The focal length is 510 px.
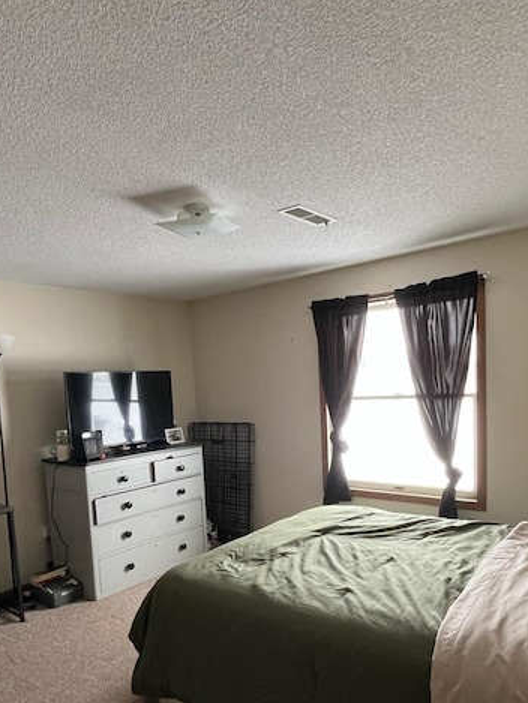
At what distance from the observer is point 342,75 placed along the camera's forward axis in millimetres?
1653

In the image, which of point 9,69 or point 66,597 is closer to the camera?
point 9,69

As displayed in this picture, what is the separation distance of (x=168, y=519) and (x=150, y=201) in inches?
99.8

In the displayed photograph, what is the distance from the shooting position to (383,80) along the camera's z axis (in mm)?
1690

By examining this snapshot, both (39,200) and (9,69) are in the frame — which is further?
(39,200)

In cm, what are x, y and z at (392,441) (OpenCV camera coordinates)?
(98, 72, 388)

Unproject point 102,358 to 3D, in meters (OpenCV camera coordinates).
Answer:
(-1.36, 0.11, 4.36)

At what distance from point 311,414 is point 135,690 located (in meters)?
2.53

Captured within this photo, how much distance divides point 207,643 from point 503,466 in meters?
2.28

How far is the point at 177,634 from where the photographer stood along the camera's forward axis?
6.74 feet

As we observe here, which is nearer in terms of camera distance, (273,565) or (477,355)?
(273,565)

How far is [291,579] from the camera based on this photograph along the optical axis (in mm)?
2089

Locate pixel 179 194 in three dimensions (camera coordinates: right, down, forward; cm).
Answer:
(-38, -66, 243)

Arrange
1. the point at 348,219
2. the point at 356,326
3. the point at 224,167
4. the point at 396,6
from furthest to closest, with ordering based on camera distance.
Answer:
the point at 356,326 > the point at 348,219 > the point at 224,167 > the point at 396,6

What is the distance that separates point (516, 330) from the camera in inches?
130

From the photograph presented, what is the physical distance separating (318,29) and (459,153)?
3.22 feet

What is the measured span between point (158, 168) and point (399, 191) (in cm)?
112

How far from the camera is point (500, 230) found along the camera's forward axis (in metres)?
3.30

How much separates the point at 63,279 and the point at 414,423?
110 inches

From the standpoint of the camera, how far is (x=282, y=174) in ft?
7.58

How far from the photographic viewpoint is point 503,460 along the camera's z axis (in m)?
3.29

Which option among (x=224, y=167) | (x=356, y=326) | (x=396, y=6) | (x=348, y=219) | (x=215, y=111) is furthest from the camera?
(x=356, y=326)

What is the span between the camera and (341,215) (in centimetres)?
286
